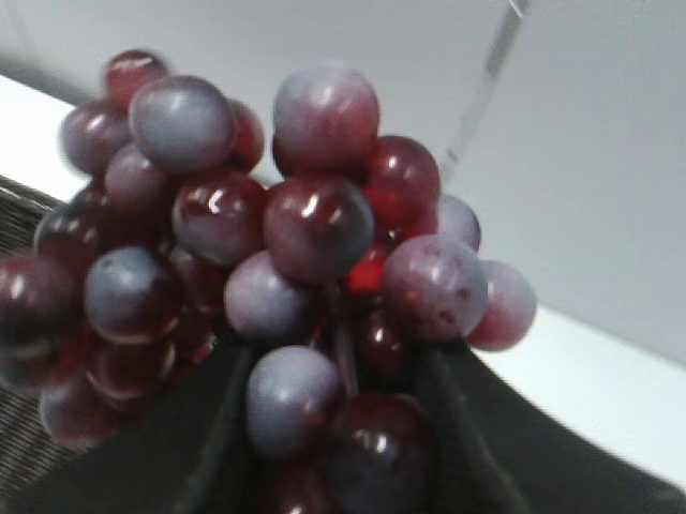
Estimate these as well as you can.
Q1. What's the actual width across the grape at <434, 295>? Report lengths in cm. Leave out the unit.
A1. 1.9

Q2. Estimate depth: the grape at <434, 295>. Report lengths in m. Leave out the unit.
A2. 0.094

